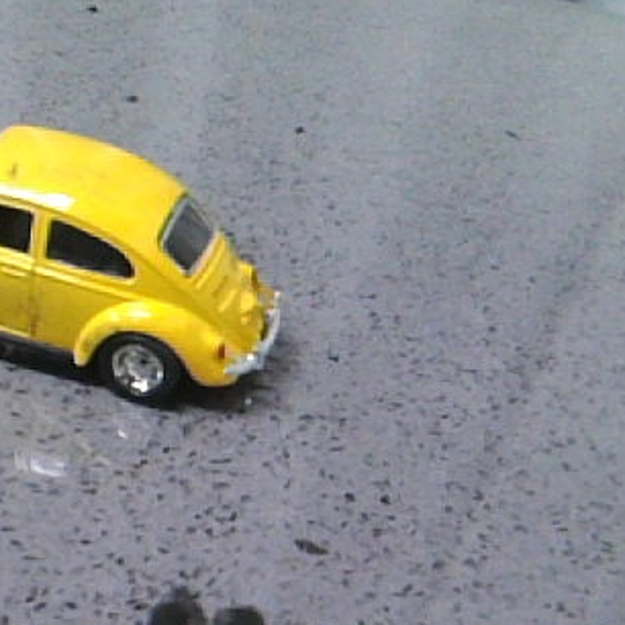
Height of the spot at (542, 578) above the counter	0 cm.
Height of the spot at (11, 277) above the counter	2 cm.
